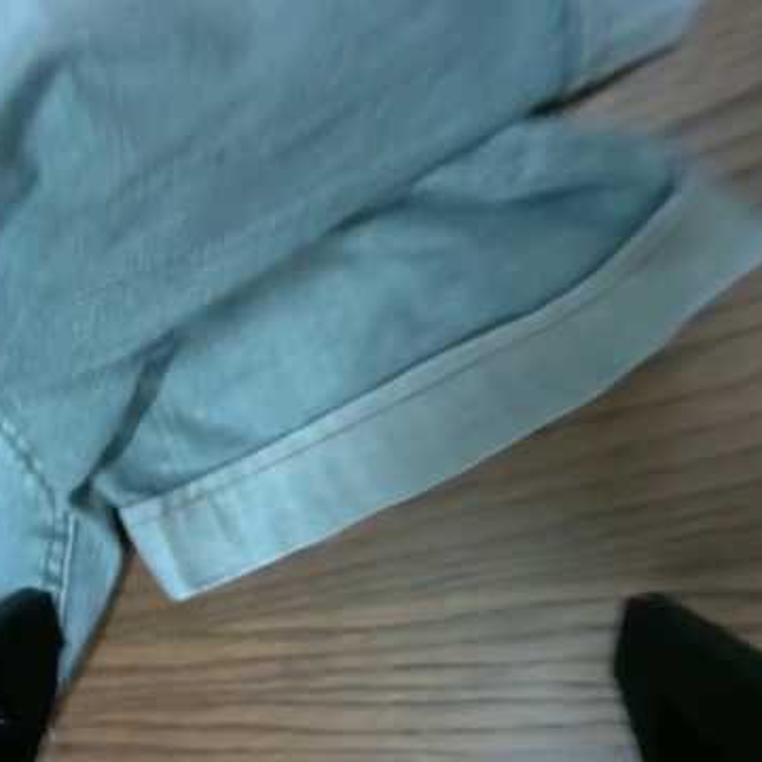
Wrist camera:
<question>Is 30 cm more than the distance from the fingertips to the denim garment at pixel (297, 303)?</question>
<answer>yes</answer>
